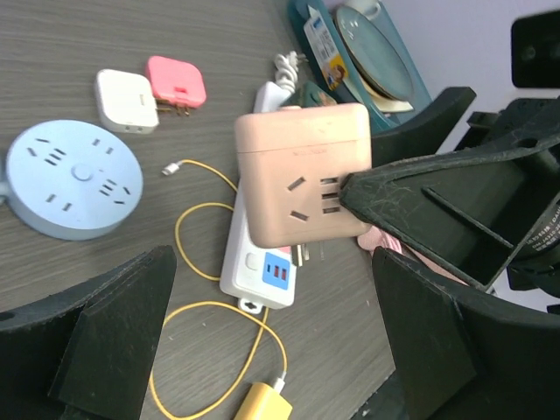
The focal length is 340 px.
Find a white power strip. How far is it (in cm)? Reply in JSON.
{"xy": [257, 275], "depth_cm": 34.6}
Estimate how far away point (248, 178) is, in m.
0.14
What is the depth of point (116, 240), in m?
0.31
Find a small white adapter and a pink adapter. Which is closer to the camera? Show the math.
Small white adapter: at (127, 107), depth ≈ 34.6 cm
Pink adapter: at (178, 83), depth ≈ 39.7 cm
Depths: 34.6 < 39.7
Answer: small white adapter
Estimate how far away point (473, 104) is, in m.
0.69
